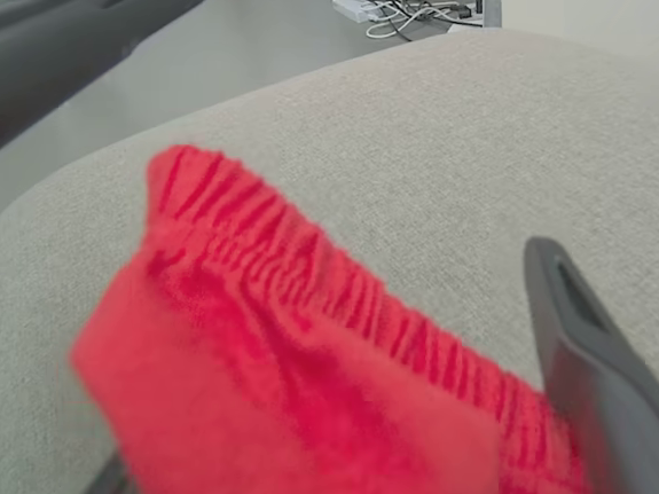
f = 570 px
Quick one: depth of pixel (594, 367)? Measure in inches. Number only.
2.9
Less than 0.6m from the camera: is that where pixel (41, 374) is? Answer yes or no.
Yes
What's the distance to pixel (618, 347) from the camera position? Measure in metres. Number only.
0.075
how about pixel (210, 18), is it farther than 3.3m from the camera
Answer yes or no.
No
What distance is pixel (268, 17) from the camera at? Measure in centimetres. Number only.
187.6
